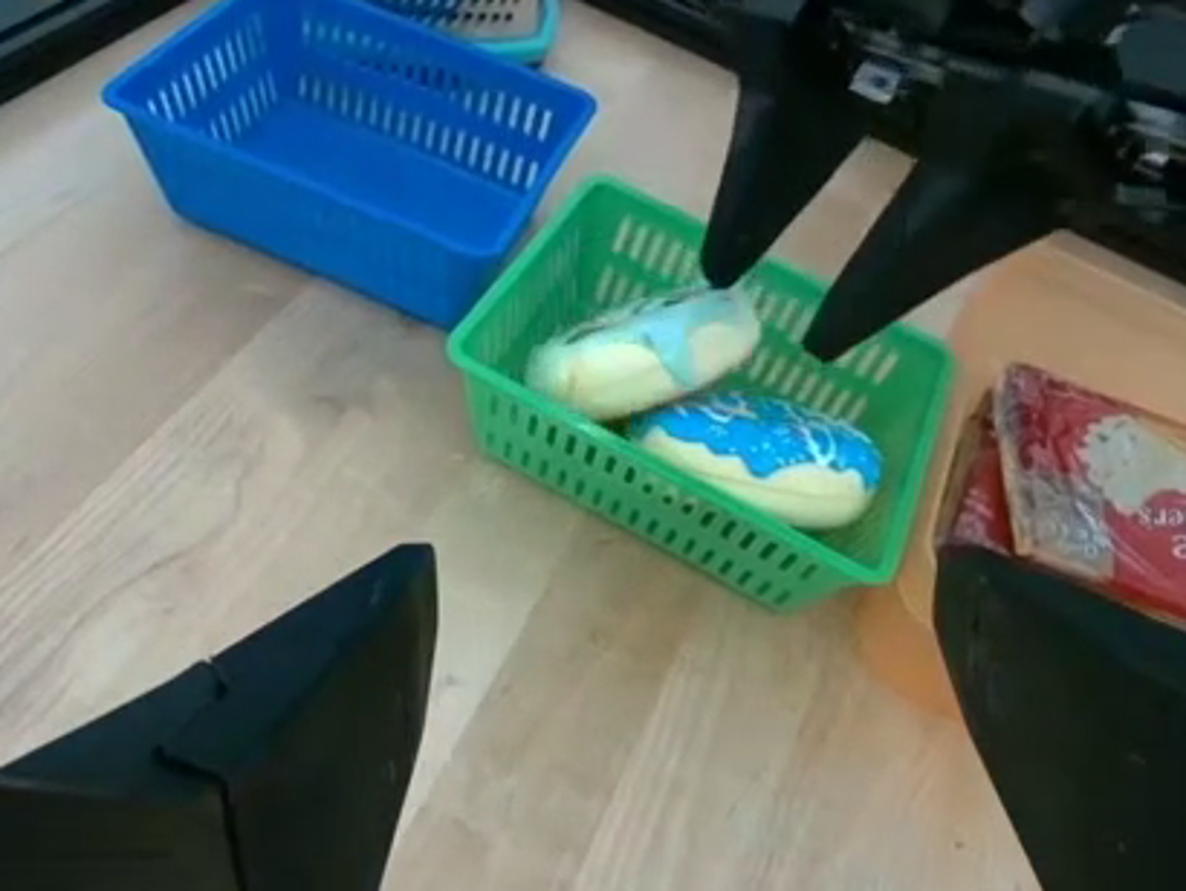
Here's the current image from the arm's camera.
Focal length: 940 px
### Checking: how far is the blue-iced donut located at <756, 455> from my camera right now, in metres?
About 0.285 metres

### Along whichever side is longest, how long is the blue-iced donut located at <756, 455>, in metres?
About 0.069 metres

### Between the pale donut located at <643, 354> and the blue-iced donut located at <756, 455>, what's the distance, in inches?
About 1.8 inches

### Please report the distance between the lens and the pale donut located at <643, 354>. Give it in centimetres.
About 29.4 centimetres

